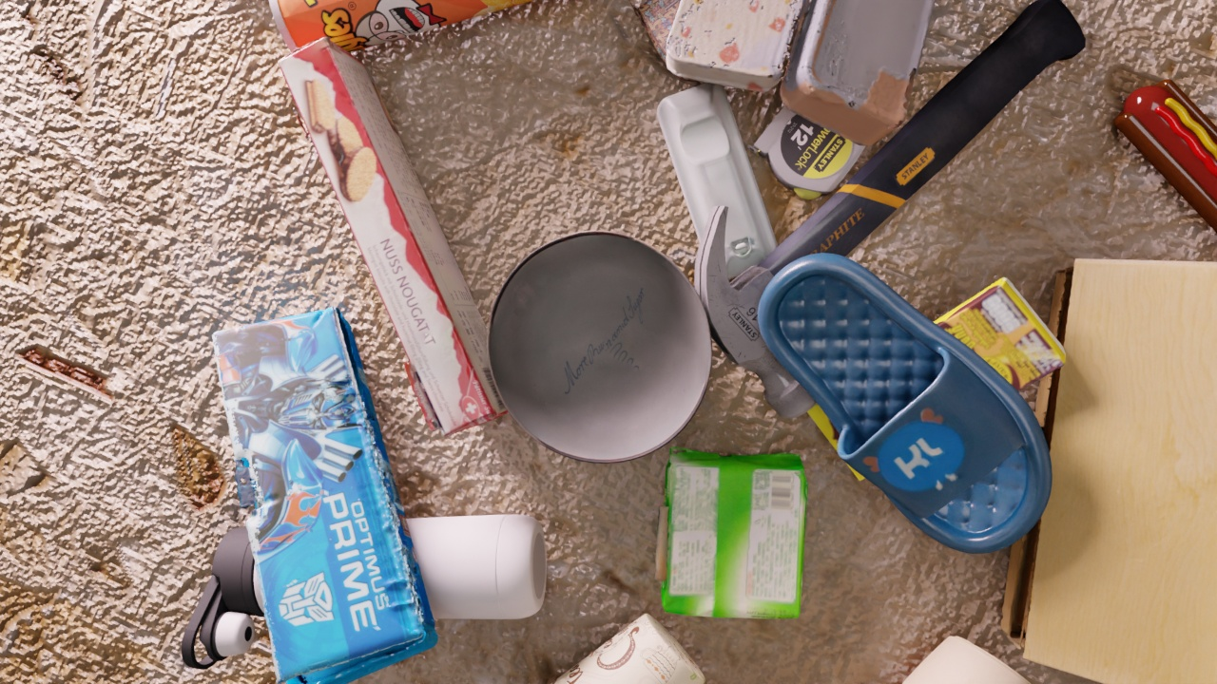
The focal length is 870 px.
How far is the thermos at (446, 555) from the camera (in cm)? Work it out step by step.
Opposite edges: (191, 615), (546, 557)
Real span across the view ≈ 24.3 cm
Span in pixels = √((546 − 191)² + (615 − 557)²) = 360 px
Depth = focal length × real span / span in pixels = 870 × 24.3 / 360 = 58.7 cm
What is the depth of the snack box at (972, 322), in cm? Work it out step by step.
Opposite edges: (832, 448), (1039, 316)
Real span across the view ≈ 15.5 cm
Span in pixels = √((1039 − 832)² + (448 − 316)²) = 246 px
Depth = focal length × real span / span in pixels = 870 × 15.5 / 246 = 54.8 cm
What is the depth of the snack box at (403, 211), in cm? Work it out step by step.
Opposite edges: (318, 40), (477, 425)
Real span across the view ≈ 28.4 cm
Span in pixels = √((477 − 318)² + (425 − 40)²) = 417 px
Depth = focal length × real span / span in pixels = 870 × 28.4 / 417 = 59.3 cm
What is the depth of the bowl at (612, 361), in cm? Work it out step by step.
Opposite edges: (599, 232), (599, 463)
Real span across the view ≈ 15.6 cm
Span in pixels = 463 − 232 = 231 px
Depth = focal length × real span / span in pixels = 870 × 15.6 / 231 = 58.8 cm
